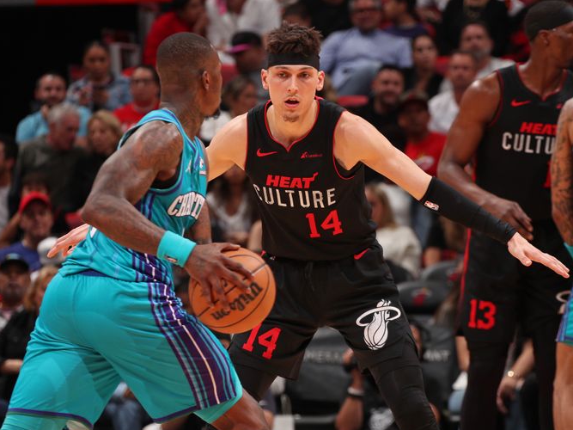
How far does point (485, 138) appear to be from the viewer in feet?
38.5

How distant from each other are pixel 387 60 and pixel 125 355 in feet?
45.2

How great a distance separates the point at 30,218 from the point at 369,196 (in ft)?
10.6

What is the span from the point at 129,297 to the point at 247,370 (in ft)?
6.56

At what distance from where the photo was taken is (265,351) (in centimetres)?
991

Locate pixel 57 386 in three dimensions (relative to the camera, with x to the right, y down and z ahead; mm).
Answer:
(-914, 686, 8123)

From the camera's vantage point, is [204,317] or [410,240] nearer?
[204,317]

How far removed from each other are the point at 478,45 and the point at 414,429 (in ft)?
35.7

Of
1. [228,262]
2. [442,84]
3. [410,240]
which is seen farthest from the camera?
[442,84]

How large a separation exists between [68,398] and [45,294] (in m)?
0.47

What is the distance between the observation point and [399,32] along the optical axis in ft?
72.1

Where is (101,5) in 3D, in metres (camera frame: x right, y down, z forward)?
(-2.39, -2.71, 26.29)

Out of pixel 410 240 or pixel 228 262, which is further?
pixel 410 240

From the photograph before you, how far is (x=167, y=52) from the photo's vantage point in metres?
8.54

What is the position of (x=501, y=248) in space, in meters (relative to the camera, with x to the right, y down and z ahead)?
(1.22, 0.19, 11.54)

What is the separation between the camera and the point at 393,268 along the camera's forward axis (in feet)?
52.3

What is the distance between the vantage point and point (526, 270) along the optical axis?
11.5 metres

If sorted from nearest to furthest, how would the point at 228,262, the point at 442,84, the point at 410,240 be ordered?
the point at 228,262 < the point at 410,240 < the point at 442,84

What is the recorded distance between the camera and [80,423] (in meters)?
8.40

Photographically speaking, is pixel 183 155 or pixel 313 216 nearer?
pixel 183 155

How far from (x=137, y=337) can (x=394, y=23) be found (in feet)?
48.3

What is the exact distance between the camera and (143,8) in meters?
25.3

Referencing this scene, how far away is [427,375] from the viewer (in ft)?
48.4
